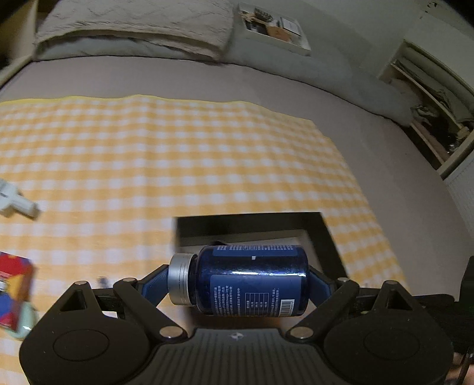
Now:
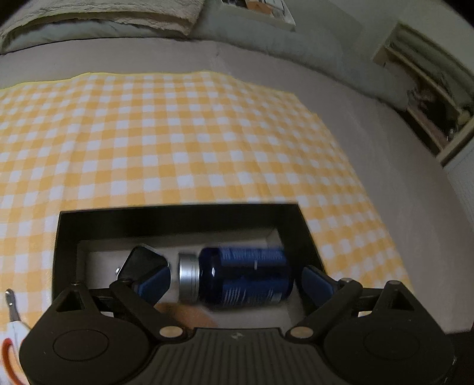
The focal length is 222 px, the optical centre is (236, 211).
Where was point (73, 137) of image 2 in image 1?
[140, 155]
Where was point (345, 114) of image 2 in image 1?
[354, 136]
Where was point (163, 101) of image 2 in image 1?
[212, 129]
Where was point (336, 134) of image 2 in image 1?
[346, 156]
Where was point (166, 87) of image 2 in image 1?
[211, 115]
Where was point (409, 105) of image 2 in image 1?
[413, 122]
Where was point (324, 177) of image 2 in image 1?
[336, 194]
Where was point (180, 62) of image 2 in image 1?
[215, 88]
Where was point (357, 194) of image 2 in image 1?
[362, 207]
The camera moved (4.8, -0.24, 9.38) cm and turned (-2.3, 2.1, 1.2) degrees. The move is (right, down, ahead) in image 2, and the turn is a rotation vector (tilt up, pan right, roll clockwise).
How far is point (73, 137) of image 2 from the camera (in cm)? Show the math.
Match in image 1: (140, 155)
Lens distortion: too large to triangulate
Depth ≈ 21.7 cm
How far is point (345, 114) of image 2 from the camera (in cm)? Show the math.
Match in image 1: (354, 136)
Lens distortion: too large to triangulate
Depth ≈ 54.8 cm
